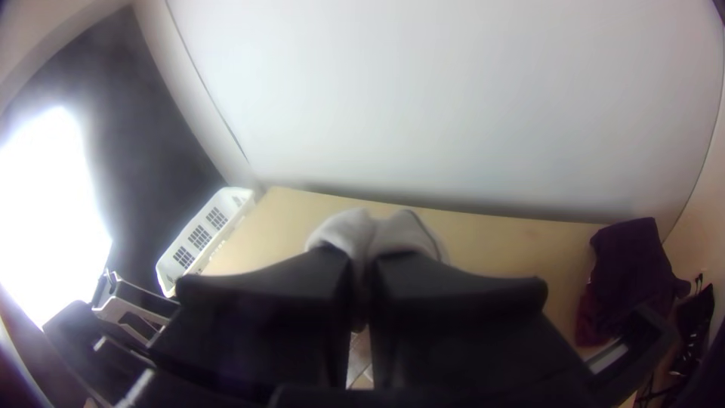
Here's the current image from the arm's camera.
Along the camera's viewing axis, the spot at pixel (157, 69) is 120.4 centimetres out.
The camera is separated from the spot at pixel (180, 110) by 138.9 centimetres.
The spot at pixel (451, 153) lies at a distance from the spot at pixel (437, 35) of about 30.2 centimetres.
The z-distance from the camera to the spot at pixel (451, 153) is 64.4 centimetres.
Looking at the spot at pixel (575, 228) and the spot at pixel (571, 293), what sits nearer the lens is the spot at pixel (571, 293).
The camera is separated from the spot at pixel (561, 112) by 42.2 centimetres.
